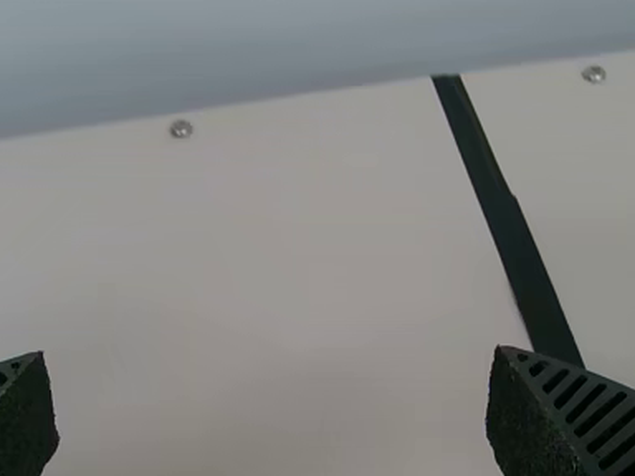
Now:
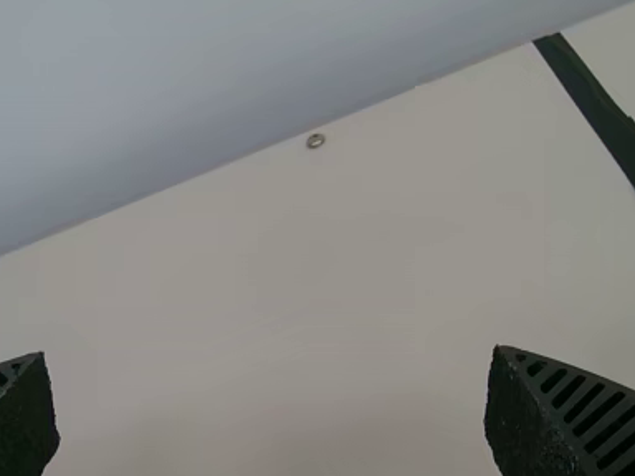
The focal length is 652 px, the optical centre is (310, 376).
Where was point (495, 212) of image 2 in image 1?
[365, 270]
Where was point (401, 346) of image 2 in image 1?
[242, 414]
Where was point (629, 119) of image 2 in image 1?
[513, 196]
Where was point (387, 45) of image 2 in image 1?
[277, 35]
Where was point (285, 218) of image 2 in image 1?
[130, 220]
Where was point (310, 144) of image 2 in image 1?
[174, 132]
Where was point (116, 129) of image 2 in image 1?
out of view
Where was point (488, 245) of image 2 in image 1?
[353, 309]
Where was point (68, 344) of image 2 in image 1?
out of view
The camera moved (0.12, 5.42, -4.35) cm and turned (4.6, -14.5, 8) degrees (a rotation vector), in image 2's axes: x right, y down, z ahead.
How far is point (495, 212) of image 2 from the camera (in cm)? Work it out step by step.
Same point in image 1: (365, 270)
Lens distortion: small
With the camera's turn undone = (365, 270) rotated by (-4.6, 14.5, -8) degrees = (524, 300)
Parallax in y = 300 - 212 = 88 px
Pixels from centre = 300 - 376 = -76 px
Depth = (focal length * move down - pixels from centre * move ahead) / parallax = (652 * 5.42 - (-76) * (-4.35)) / 88 = (3533.84 - 330.6) / 88 = 3203.24 / 88 = 36.4 cm
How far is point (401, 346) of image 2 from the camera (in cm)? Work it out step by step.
Same point in image 1: (242, 414)
Lens distortion: small
With the camera's turn undone = (242, 414) rotated by (-4.6, 14.5, -8) degrees = (417, 465)
Parallax in y = 465 - 346 = 119 px
Pixels from centre = 465 - 376 = 89 px
Depth = (focal length * move down - pixels from centre * move ahead) / parallax = (652 * 5.42 - 89 * (-4.35)) / 119 = (3533.84 - (-387.15)) / 119 = 3920.99 / 119 = 32.9 cm
